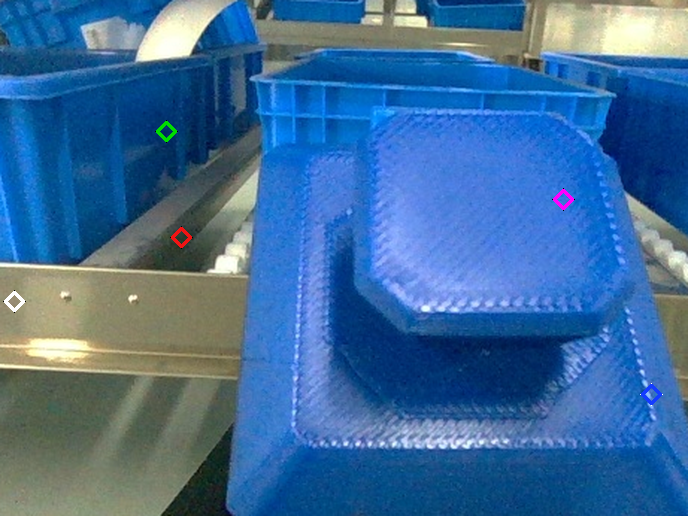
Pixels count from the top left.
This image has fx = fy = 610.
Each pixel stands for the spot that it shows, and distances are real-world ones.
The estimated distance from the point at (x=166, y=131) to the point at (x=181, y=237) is 0.183 metres.
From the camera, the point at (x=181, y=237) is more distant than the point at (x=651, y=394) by 0.574 metres.
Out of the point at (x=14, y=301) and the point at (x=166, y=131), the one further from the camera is the point at (x=166, y=131).
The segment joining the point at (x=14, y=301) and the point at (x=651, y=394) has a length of 0.549 metres.
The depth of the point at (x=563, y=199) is 0.062 metres.
